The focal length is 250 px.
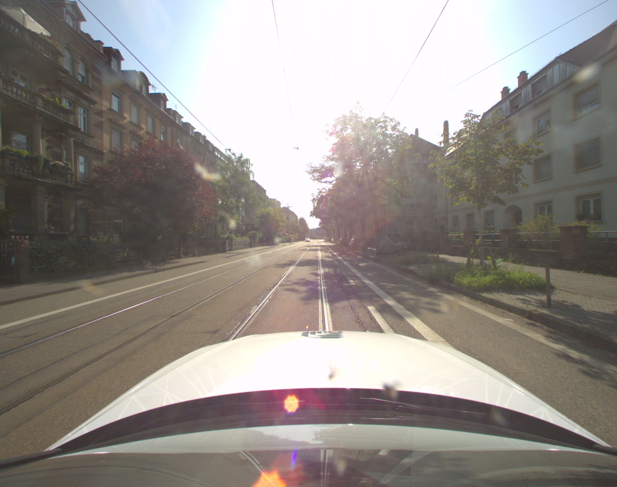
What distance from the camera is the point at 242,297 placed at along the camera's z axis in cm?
664

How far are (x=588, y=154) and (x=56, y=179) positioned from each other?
3020cm

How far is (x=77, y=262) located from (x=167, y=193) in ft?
21.7

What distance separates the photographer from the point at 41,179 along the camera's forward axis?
14066 mm

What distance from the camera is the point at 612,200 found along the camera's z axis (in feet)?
39.7

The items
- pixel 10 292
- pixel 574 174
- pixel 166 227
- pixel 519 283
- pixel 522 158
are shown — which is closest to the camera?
pixel 519 283

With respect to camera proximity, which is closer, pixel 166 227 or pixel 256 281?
pixel 256 281

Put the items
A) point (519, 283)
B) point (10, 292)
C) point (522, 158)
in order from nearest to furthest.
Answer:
1. point (519, 283)
2. point (522, 158)
3. point (10, 292)

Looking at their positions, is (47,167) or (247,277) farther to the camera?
(47,167)

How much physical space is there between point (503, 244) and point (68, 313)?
52.9 ft

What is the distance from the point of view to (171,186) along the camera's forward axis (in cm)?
1827

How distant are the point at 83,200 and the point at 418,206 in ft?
109

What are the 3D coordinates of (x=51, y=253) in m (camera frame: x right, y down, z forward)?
(-10.36, 0.39, 10.63)

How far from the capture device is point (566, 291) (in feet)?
19.4

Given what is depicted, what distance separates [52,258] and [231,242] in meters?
21.5

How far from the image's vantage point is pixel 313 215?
59.1 m

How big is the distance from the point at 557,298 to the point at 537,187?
51.7 ft

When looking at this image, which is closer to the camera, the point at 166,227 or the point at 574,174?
the point at 574,174

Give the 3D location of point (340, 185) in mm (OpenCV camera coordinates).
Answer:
(3787, -6783, 29312)

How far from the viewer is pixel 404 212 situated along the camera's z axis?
32060 mm

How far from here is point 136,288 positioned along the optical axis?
27.7ft

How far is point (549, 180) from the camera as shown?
15529 mm

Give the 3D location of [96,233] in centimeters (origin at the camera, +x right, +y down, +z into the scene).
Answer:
(-1616, -77, 1985)
